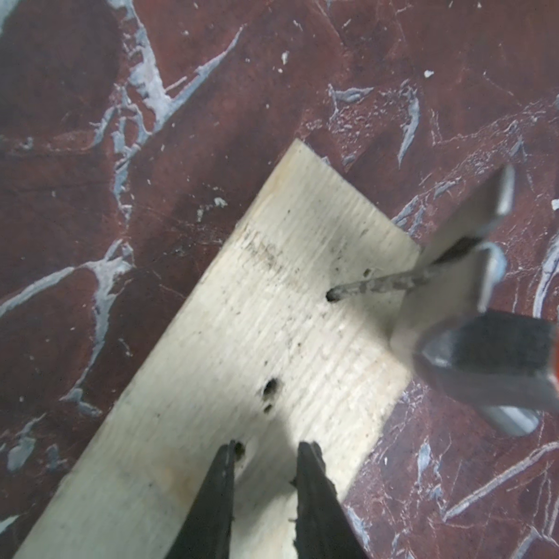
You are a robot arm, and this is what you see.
the wooden board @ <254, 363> lateral offset from the gripper axis = 0.003 meters to the left.
axial distance tip to the wooden board = 0.015 meters.
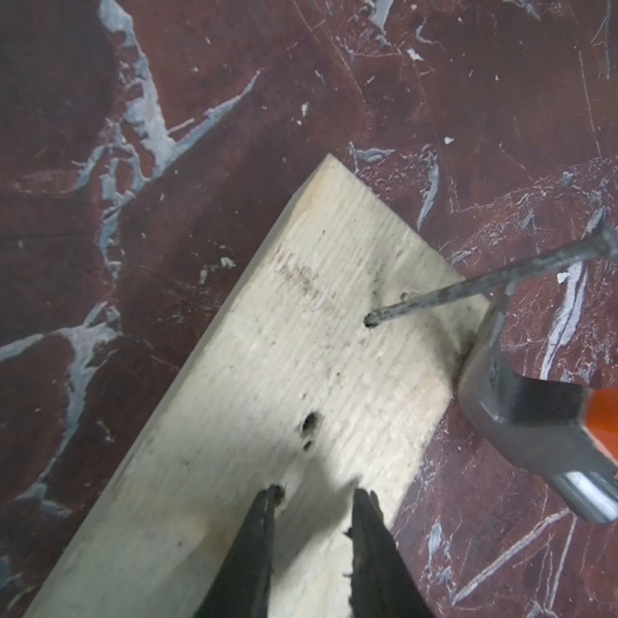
the pale wooden board @ <246, 400> lateral offset from the gripper axis = 0.018 meters to the left.
axial distance tip to the pale wooden board @ <246, 400> = 0.013 meters.
